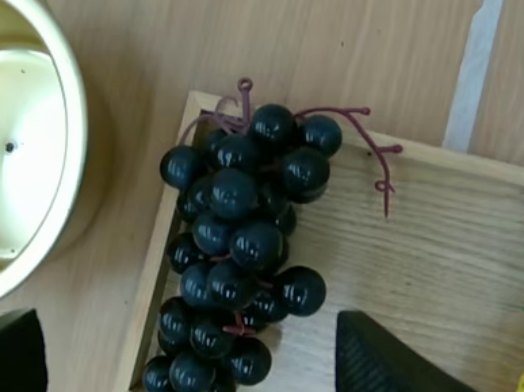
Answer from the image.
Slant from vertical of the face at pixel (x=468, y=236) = 89 deg
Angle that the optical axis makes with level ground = 79 deg
